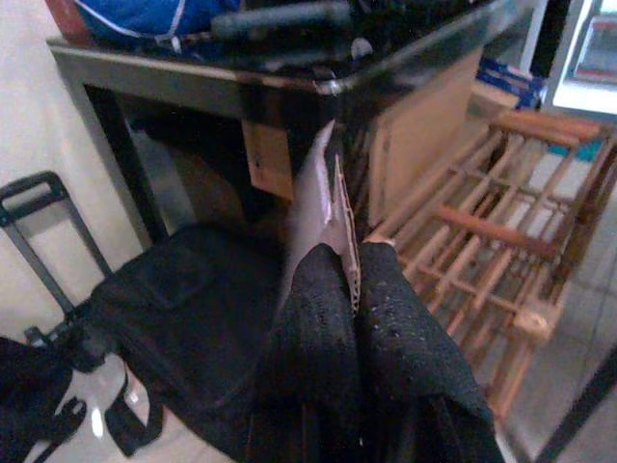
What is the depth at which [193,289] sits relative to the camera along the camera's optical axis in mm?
819

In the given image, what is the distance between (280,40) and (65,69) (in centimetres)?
49.9

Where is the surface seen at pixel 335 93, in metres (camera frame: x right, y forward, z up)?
(0.025, 0.423, 0.150)

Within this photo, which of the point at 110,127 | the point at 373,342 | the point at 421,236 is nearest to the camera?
the point at 373,342

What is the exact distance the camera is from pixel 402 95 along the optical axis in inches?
21.43

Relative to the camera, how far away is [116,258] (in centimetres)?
106.0

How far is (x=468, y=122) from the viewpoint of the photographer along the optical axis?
91.9cm

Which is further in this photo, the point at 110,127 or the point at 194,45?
the point at 110,127

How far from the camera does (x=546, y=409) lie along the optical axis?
77.0 cm

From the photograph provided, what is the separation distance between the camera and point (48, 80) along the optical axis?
2.694 ft

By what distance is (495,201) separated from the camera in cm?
65.3

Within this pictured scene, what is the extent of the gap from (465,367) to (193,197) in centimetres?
112.2

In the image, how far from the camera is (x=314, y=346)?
2.38 inches

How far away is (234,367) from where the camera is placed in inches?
26.28

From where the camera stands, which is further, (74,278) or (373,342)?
(74,278)

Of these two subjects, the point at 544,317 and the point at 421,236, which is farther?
the point at 421,236

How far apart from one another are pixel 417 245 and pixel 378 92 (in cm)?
22.2

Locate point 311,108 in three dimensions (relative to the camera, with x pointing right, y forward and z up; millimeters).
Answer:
(0, 439, 138)

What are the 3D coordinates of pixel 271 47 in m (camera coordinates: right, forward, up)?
(-0.059, 0.561, 0.264)

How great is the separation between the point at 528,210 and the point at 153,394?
28.42 inches

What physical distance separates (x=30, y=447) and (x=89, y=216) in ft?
1.661

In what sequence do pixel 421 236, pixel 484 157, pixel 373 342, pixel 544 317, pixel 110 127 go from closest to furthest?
pixel 373 342
pixel 544 317
pixel 421 236
pixel 484 157
pixel 110 127

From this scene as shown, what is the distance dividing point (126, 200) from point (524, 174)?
0.929 metres
